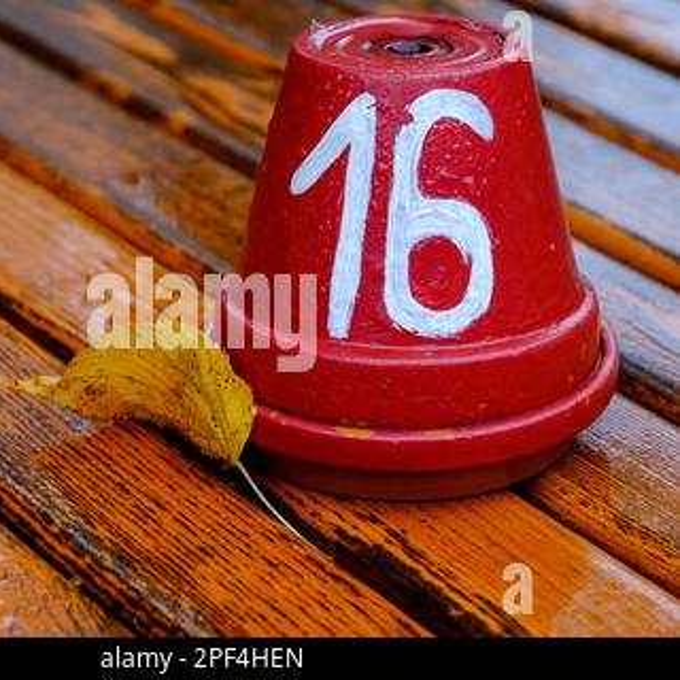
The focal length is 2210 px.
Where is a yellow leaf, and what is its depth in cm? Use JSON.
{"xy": [160, 389], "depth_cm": 62.2}
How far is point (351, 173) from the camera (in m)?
0.587
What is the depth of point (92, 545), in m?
0.586
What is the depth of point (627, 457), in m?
0.629
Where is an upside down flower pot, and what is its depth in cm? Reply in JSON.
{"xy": [417, 268], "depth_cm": 58.5}
